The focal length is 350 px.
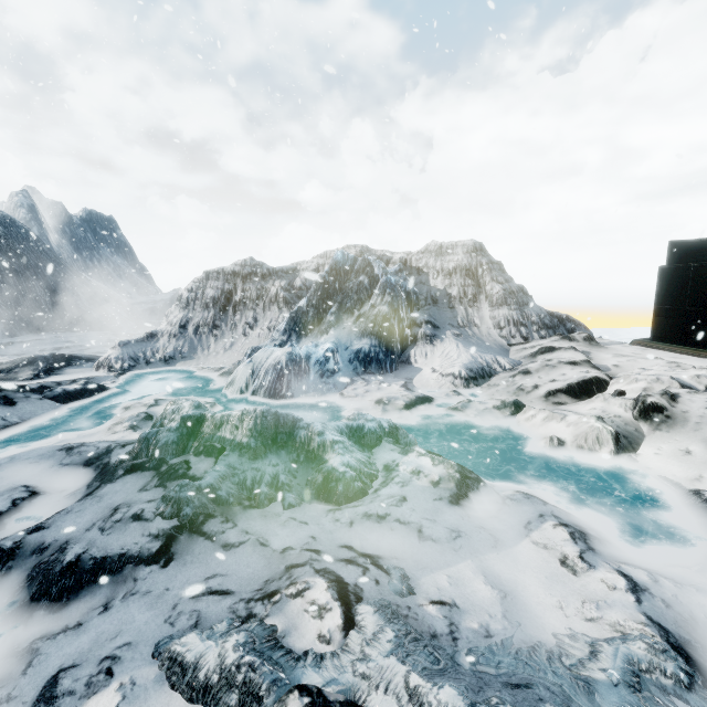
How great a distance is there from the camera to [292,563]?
405 cm

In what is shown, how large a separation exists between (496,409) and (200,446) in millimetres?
7124

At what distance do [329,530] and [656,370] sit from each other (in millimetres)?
9342

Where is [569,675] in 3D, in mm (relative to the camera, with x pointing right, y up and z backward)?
(1786, -2663, -2924)

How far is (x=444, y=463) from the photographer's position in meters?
5.96

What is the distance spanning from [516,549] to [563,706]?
6.51ft

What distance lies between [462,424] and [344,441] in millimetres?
3911

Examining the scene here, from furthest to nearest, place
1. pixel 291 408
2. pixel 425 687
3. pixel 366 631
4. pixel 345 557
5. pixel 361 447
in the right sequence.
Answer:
pixel 291 408 > pixel 361 447 > pixel 345 557 > pixel 366 631 > pixel 425 687

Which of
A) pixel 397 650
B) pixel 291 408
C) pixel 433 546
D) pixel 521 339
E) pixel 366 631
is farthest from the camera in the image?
pixel 521 339

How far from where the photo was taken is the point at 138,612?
360cm

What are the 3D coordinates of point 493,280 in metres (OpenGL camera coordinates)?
(6.72, 3.53, -17.00)

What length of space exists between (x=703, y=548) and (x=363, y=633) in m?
4.65

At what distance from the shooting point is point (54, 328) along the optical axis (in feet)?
97.4

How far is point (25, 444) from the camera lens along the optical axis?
8344 millimetres

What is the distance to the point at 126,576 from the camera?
4023 millimetres

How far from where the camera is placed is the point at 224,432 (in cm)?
632

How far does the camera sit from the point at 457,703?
2.42 meters

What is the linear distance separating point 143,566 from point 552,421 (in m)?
7.94

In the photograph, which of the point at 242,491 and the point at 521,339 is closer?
the point at 242,491

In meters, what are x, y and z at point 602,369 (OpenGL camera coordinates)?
(7.23, -0.47, -10.27)

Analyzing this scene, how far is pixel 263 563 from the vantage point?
419 cm

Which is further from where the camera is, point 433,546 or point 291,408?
point 291,408

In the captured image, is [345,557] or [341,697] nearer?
[341,697]
